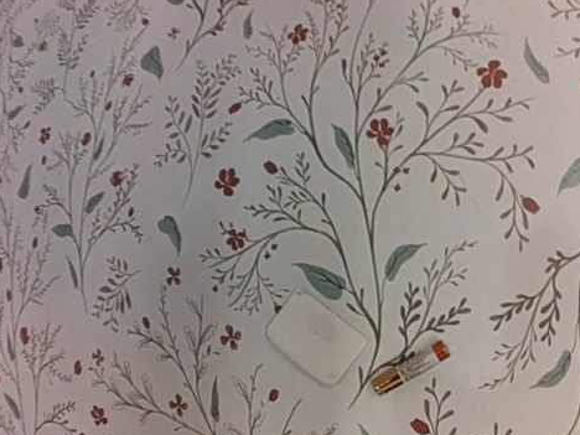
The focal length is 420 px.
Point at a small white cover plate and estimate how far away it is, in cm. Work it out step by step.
Position in the image: (307, 333)
Edges: (279, 312), (350, 366)
Span in the image = √((350 − 279)² + (366 − 312)²) = 89 px
Actual span ≈ 4.8 cm
Depth = focal length × actual span ÷ span in the image = 420 × 4.8 ÷ 89 = 22.7 cm
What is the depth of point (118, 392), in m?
0.255
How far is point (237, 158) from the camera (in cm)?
24.7
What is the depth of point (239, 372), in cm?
23.7
